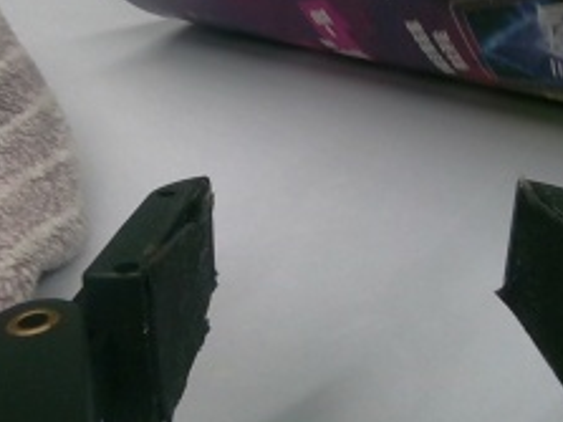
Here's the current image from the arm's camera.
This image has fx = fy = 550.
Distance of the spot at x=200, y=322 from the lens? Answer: 9.1cm
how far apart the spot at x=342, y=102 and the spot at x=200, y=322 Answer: 13.6cm
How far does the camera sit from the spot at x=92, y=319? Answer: 7.1cm
